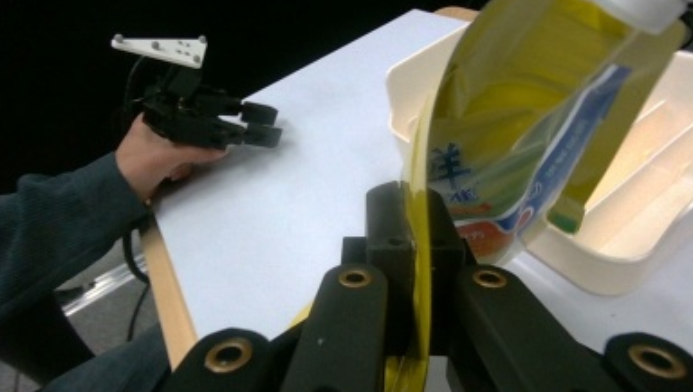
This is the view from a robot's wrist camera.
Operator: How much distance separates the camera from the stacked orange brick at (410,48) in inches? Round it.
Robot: stacked orange brick not visible
